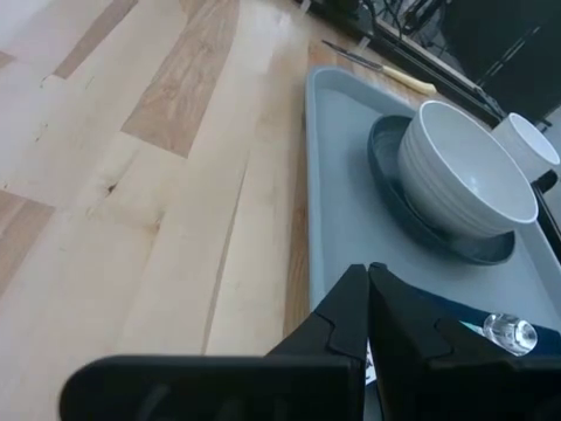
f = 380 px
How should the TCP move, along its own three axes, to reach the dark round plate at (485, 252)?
14.6 cm right, 11.6 cm down, 24.8 cm forward.
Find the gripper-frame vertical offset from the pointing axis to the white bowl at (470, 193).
3.9 cm down.
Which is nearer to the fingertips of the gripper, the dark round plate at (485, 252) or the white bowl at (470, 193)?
The white bowl.
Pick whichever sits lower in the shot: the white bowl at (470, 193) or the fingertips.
The fingertips.
